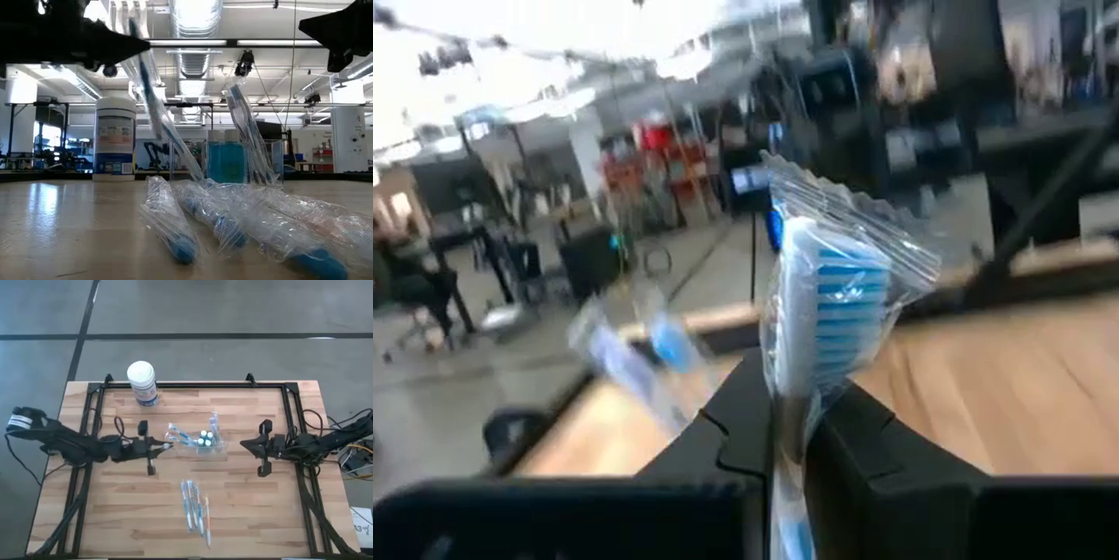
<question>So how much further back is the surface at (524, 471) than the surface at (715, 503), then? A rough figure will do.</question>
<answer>52 centimetres</answer>
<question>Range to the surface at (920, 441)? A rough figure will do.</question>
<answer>7 centimetres</answer>
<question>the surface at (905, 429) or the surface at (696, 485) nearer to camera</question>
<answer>the surface at (696, 485)</answer>
